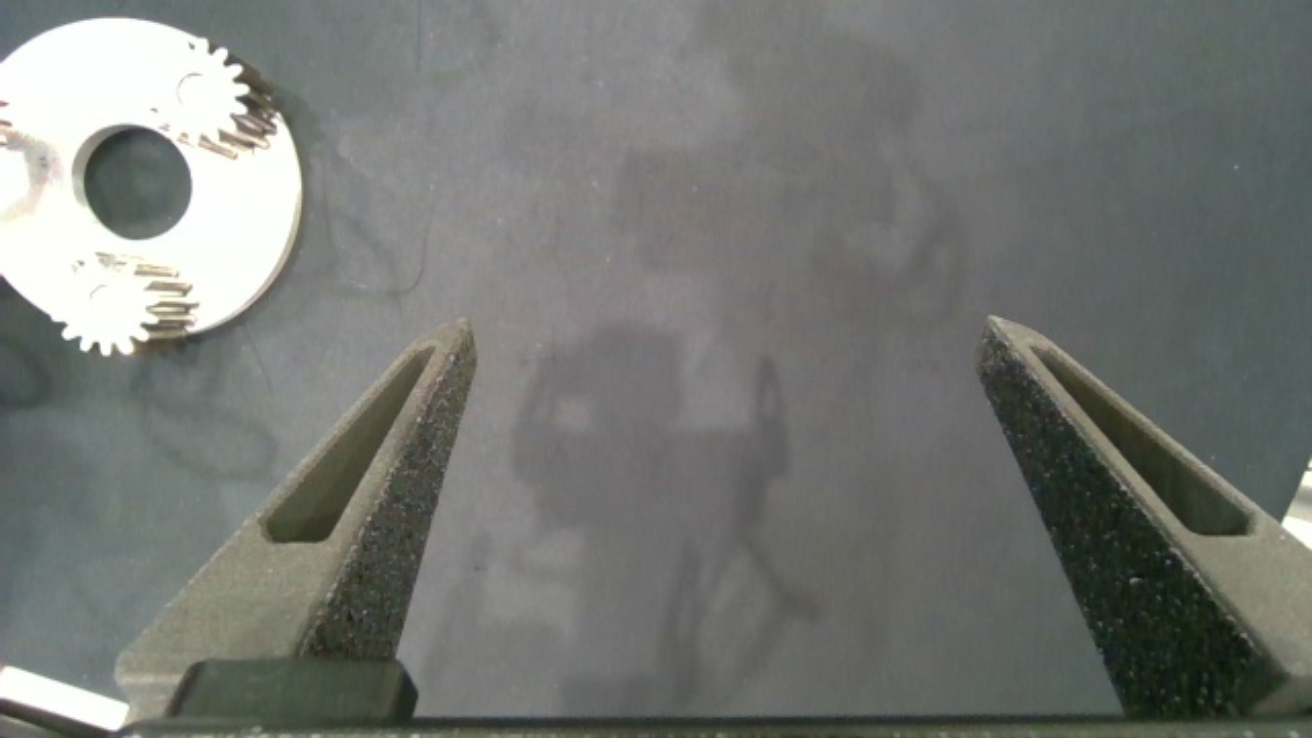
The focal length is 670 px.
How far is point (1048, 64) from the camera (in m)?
0.32
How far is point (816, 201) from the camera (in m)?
0.32
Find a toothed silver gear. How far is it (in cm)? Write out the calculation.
Pixel: (130, 306)
Opposite edges: (117, 350), (137, 260)
Span in pixels = √((137 - 117)² + (350 - 260)²) = 92 px
Actual span ≈ 4.1 cm
Distance from the camera = focal length · actual span / span in pixels = 670 · 4.1 / 92 = 29.9 cm
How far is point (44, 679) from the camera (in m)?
0.31
